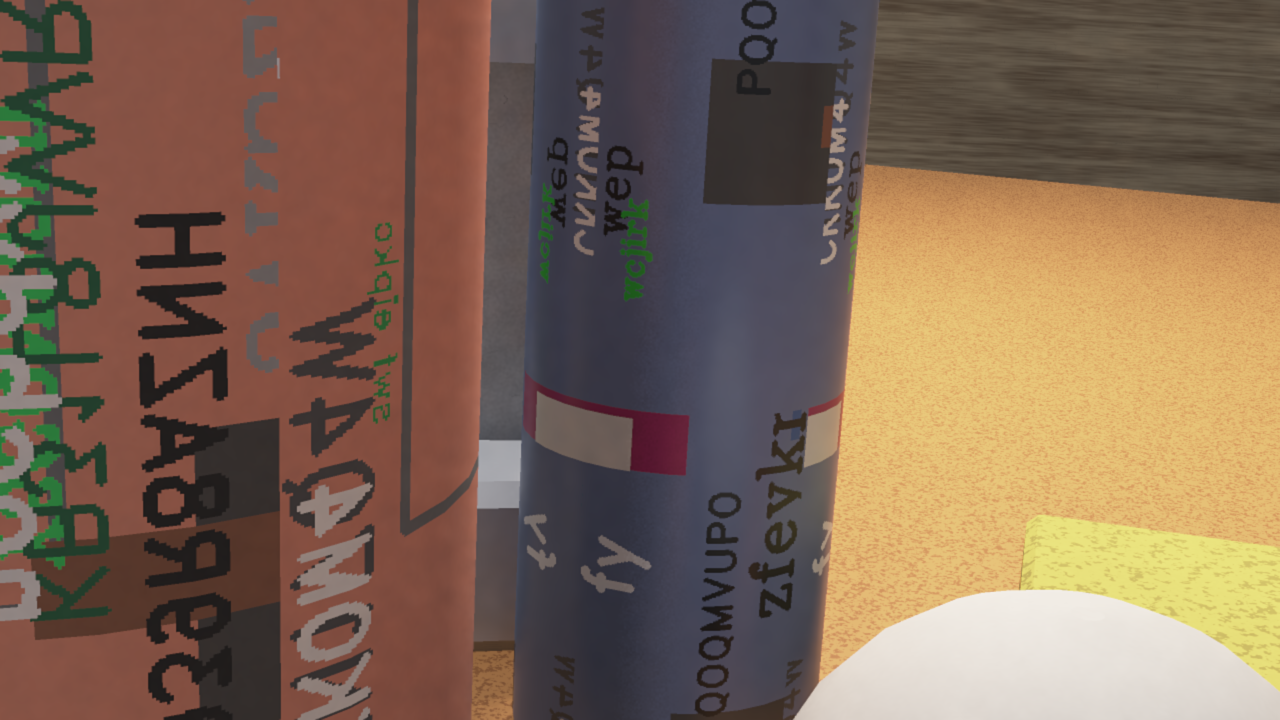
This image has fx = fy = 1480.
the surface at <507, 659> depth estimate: 28.7 cm
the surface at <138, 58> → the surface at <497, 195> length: 18.3 cm
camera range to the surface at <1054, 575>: 26.0 cm
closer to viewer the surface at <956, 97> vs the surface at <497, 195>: the surface at <497, 195>
